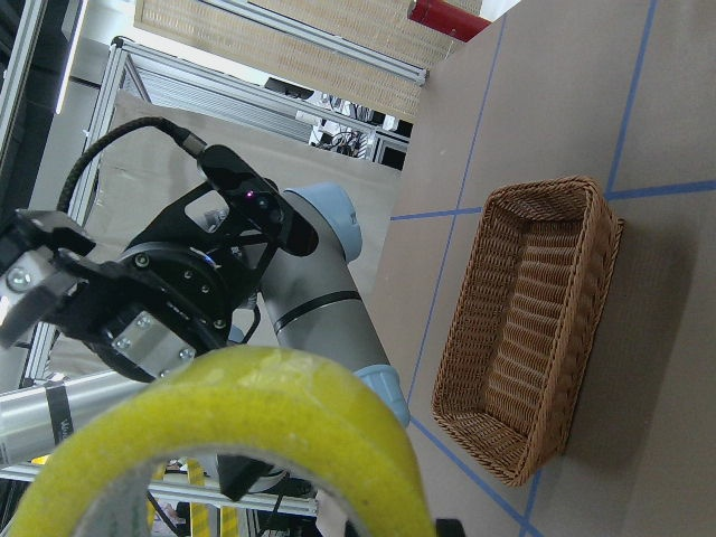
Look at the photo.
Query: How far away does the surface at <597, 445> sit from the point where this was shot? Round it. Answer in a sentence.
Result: I'd estimate 53 cm.
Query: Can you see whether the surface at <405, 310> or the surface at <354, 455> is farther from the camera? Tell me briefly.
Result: the surface at <405, 310>
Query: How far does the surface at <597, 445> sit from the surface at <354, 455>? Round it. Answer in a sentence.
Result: I get 52 cm.
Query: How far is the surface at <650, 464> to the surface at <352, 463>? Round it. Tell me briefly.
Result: Around 48 cm, point to point.
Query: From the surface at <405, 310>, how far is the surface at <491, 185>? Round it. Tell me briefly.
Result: Just about 36 cm.
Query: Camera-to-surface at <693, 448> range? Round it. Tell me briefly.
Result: Looks like 44 cm.
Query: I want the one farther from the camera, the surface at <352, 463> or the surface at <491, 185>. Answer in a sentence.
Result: The surface at <491, 185> is further.
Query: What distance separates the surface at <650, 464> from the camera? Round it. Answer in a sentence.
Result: It's roughly 47 cm from the lens.
